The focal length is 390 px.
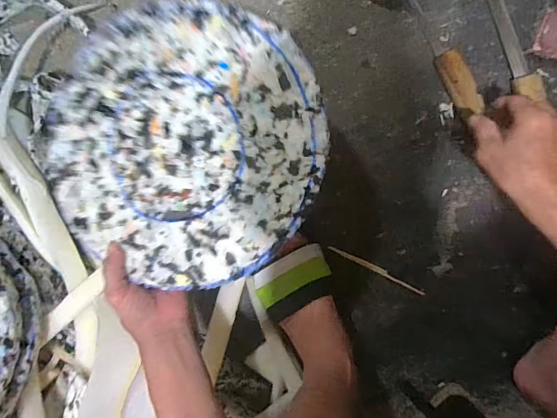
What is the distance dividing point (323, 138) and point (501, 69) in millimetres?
308

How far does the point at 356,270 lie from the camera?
0.569 m

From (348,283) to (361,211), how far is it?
0.106 metres

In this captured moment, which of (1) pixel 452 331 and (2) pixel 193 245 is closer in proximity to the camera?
(2) pixel 193 245

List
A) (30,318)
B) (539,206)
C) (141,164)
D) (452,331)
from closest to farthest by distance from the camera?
(539,206) < (141,164) < (30,318) < (452,331)

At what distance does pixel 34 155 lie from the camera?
1.699 ft

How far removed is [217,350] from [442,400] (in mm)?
326

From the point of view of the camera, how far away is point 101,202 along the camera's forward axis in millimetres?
419

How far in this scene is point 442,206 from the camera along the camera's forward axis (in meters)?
0.555

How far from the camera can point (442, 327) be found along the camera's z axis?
1.914ft

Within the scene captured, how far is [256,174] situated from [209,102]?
9.4 centimetres

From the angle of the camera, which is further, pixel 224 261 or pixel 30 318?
pixel 30 318

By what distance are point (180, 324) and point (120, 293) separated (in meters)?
0.071

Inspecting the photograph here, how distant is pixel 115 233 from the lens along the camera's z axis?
16.52 inches

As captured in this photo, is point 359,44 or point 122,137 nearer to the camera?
point 122,137

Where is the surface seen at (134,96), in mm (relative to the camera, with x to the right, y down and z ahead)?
(-161, -126, 410)

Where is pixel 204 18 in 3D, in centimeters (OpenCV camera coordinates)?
(-8.0, -20.6, 39.9)

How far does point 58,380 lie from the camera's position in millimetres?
528

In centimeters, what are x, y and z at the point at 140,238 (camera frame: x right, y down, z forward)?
(-15.1, 3.2, 41.4)

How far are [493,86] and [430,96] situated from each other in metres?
0.082

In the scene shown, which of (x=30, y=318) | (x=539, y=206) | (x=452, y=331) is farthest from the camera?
(x=452, y=331)

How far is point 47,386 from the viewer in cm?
51.8

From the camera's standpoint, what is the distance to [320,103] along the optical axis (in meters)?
0.383
